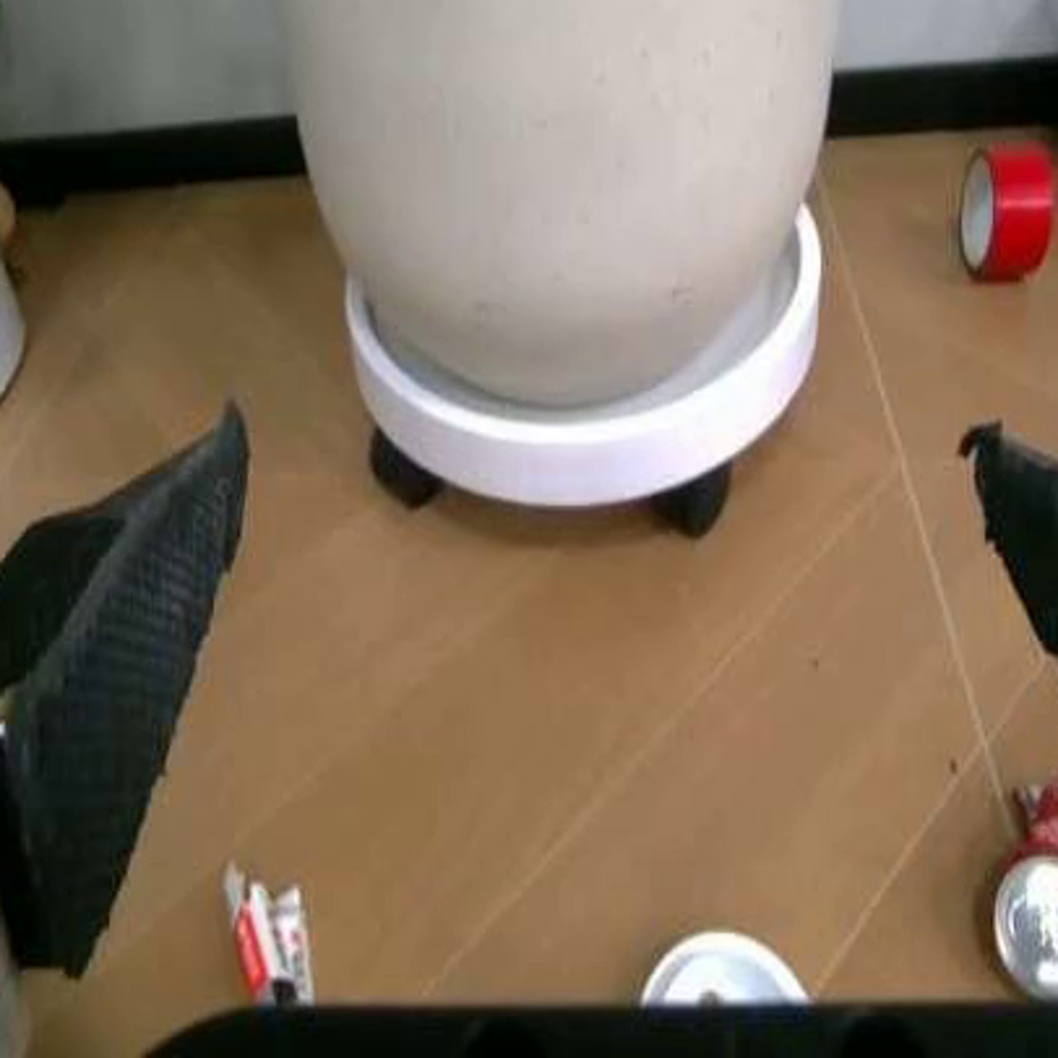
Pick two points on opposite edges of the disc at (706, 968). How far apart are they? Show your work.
True size ≈ 7.2 cm
Edges: (655, 968), (790, 968)
Size in pixels = 790 - 655 = 135 px
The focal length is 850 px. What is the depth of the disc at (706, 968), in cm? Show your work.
Depth = focal length * true size / size in pixels = 850 * 7.2 / 135 = 45.3 cm
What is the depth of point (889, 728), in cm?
53.8
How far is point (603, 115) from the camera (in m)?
0.46
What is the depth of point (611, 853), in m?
0.51
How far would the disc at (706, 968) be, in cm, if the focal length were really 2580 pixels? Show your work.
Depth = focal length * true size / size in pixels = 2580 * 7.2 / 135 = 137.6 cm
